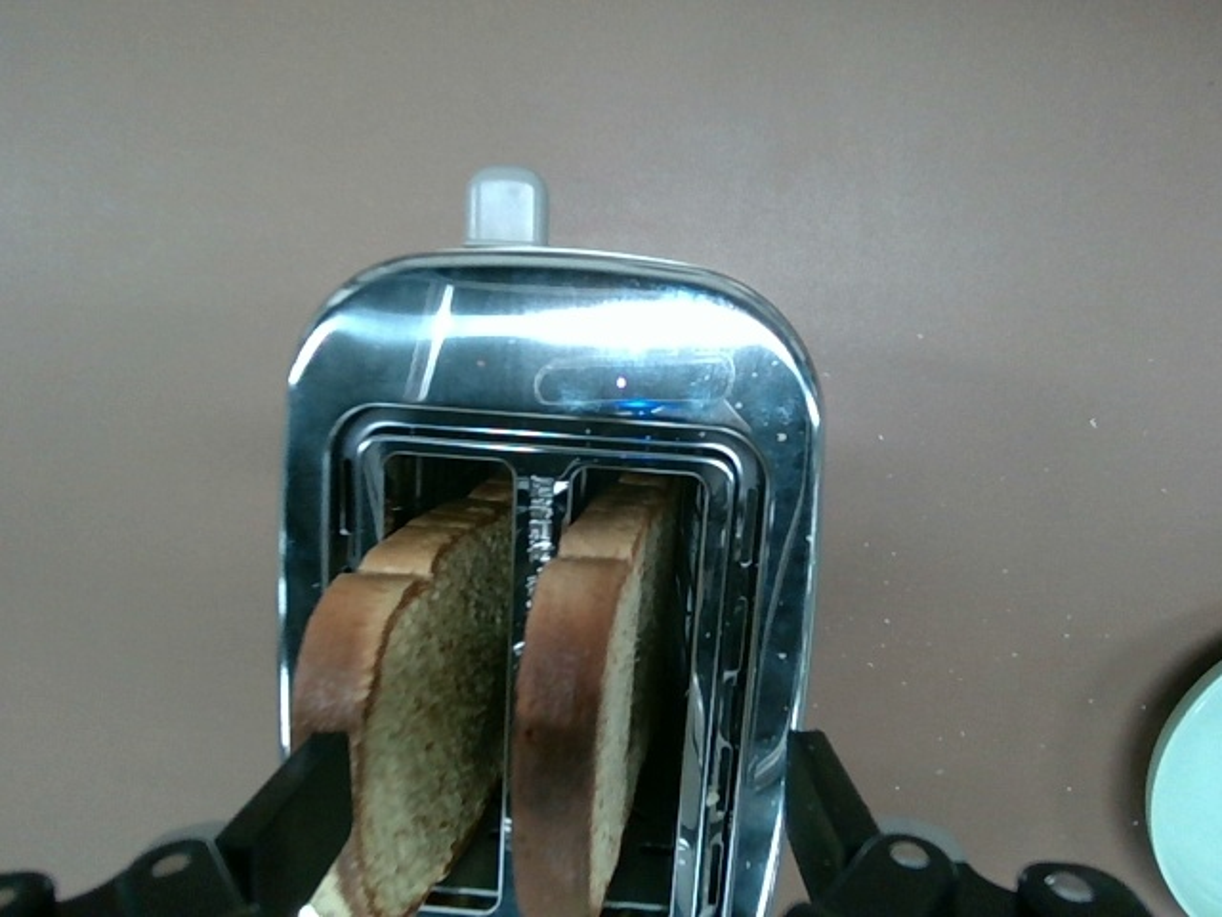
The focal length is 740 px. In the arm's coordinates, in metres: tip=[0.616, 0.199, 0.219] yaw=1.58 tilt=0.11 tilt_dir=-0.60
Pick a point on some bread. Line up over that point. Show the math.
Bread: pixel (583, 711)
Going straight down, the gripper lands at: (571, 746)
Gap right in the image ≈ 0.003 m
Gap up in the image ≈ 0.009 m
Image right, in the arm's axes = (cos(yaw), sin(yaw)) = (cos(1.58), sin(1.58)) = (-0.009, 1.000)
Image up, in the arm's axes = (-sin(yaw), cos(yaw)) = (-1.000, -0.009)
Move = gap right × image right + gap up × image up = 0.003 × (-0.009, 1.000) + 0.009 × (-1.000, -0.009) = (-0.009, 0.003) m
Target = tip + move = (0.616, 0.199) + (-0.009, 0.003) = (0.607, 0.202) m
Distance to move = √((-0.009)² + 0.003²) = 0.009 m
Lined up already (within 0.02 m)? 0.009 < 0.02, so yes
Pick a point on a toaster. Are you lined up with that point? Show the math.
Toaster: pixel (558, 371)
Going straight down, the gripper lands at: (571, 746)
Gap right in the image ≈ -0.006 m
Gap up in the image ≈ 0.081 m
Image right, in the arm's axes = (cos(yaw), sin(yaw)) = (cos(1.58), sin(1.58)) = (-0.009, 1.000)
Image up, in the arm's axes = (-sin(yaw), cos(yaw)) = (-1.000, -0.009)
Move = gap right × image right + gap up × image up = -0.006 × (-0.009, 1.000) + 0.081 × (-1.000, -0.009) = (-0.081, -0.007) m
Target = tip + move = (0.616, 0.199) + (-0.081, -0.007) = (0.535, 0.192) m
Distance to move = √((-0.081)² + (-0.007)²) = 0.081 m
Lined up (within 0.02 m)? 0.081 ≥ 0.02, so no
